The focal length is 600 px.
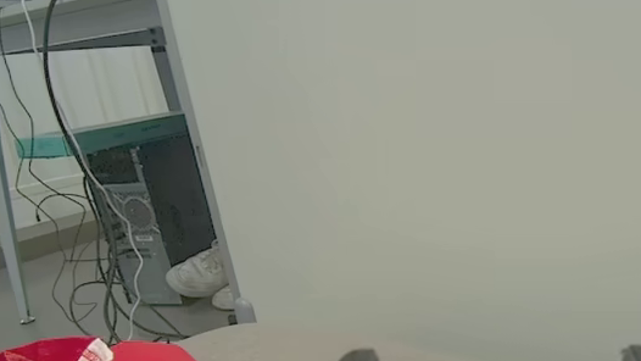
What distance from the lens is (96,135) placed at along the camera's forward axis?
175.0 cm

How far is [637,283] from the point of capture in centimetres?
62.6

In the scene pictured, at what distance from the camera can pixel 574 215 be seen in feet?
2.190

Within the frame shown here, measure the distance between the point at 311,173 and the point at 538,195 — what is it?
0.367m

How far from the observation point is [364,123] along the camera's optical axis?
85.9 centimetres

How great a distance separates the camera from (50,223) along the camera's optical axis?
276.9cm

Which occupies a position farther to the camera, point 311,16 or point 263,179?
point 263,179

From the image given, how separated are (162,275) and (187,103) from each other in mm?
876

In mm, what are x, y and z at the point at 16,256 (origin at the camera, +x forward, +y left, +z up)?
(1954, 830, -231)

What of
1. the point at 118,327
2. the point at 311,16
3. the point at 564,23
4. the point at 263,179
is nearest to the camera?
the point at 564,23

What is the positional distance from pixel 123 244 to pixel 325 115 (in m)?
1.190

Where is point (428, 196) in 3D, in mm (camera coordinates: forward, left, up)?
(811, -139, -19)

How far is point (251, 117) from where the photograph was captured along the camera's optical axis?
3.312ft

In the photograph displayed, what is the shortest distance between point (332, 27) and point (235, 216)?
38.3cm

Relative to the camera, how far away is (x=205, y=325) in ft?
5.573

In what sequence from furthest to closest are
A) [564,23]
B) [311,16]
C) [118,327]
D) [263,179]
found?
[118,327] → [263,179] → [311,16] → [564,23]

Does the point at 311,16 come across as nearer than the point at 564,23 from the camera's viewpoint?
No

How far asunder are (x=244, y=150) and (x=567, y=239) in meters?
0.546

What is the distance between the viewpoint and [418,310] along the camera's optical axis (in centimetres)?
86.6

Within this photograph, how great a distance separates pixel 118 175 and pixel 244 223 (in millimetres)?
868

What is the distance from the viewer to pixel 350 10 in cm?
83.4

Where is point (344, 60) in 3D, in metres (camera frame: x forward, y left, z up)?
(0.859, -0.035, 0.153)
